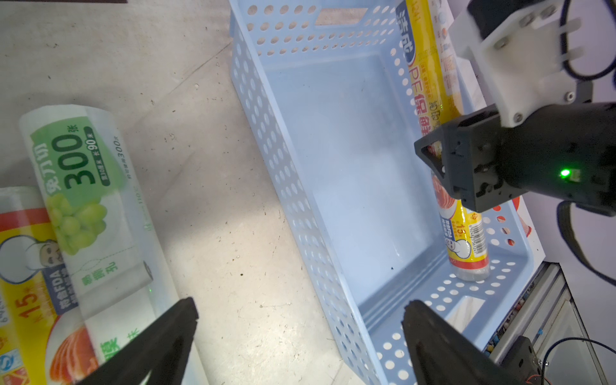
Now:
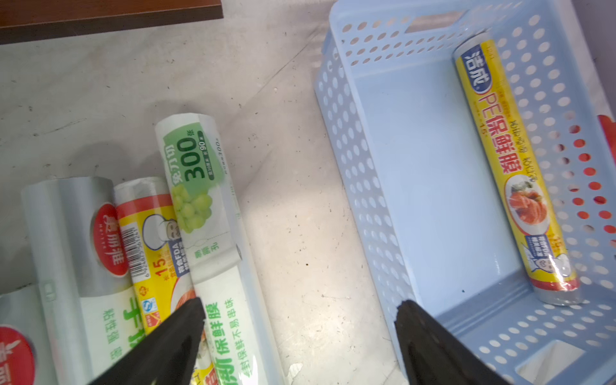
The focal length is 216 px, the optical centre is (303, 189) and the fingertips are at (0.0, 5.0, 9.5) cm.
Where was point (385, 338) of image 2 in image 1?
[329, 339]
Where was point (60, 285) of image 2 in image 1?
out of view
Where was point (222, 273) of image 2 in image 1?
[123, 299]
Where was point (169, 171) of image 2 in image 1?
[42, 177]
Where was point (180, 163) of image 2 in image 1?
[57, 166]
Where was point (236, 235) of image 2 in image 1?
[144, 250]
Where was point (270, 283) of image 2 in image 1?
[198, 302]
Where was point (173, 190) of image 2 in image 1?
[49, 201]
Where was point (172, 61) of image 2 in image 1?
[54, 45]
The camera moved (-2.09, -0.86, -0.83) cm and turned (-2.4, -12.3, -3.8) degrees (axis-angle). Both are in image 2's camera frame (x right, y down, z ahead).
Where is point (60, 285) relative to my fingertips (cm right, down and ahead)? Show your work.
Same point in image 1: out of view, so can't triangulate
Estimated depth ~ 14.1 cm
Right of the camera ~ -15.9 cm
Down from the camera ~ 5.9 cm
From the fingertips = (right, down, depth) - fingertips = (-15.9, 5.9, 14.1) - (0.0, 5.0, 9.5) = (-15.9, 0.9, 4.6) cm
Between the fingers? no
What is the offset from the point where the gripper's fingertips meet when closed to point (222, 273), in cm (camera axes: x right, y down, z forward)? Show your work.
Same point in image 1: (123, 299)
Lens distortion: small
Corrected for the turn = (123, 299) rotated by (2.4, 12.3, 3.8) degrees = (188, 265)
Parallax in x = 188 - 222 = -34 px
Pixels from centre = 188 - 303 = -115 px
Depth = (focal length * move right - pixels from centre * move ahead) / parallax = (216 * (-2.09) - (-115) * (-0.83)) / (-34) = (-451.44 - 95.45) / (-34) = -546.89 / (-34) = 16.1 cm
Right of the camera ~ -6.1 cm
Down from the camera ~ 5.8 cm
From the fingertips = (right, down, depth) - fingertips = (-6.1, 5.8, 16.1) - (0.0, 5.0, 9.5) = (-6.1, 0.8, 6.6) cm
Between the fingers? no
